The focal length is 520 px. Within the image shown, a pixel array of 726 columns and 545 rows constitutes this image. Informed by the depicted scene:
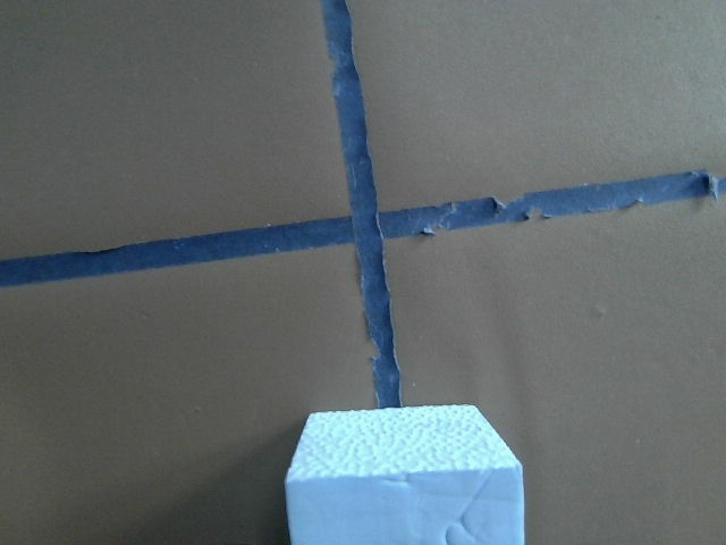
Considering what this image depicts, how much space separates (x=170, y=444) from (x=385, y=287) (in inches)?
3.77

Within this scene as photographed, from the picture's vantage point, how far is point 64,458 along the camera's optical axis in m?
0.189

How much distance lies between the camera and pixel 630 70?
7.50 inches

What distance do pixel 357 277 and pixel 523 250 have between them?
61mm

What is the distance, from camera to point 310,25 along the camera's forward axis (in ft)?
0.618

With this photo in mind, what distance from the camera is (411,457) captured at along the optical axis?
14.1 cm

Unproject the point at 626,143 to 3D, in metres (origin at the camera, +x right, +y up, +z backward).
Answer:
(0.095, 0.046, -0.191)

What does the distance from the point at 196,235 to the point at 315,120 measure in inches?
2.34

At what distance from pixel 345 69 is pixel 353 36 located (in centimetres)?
1.2

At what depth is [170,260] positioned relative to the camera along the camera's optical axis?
0.188 metres

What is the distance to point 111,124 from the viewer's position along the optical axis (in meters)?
0.187

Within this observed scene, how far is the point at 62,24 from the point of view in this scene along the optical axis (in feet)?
0.613

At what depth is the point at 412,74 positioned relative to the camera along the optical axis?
189 millimetres

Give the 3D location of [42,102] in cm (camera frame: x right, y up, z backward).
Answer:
(-11.5, 6.0, -18.7)

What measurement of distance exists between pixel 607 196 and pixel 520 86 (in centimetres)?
5.1

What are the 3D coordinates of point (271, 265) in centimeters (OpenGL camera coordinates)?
(-3.3, 0.2, -18.9)

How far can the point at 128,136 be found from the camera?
188mm

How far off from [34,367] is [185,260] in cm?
6.6
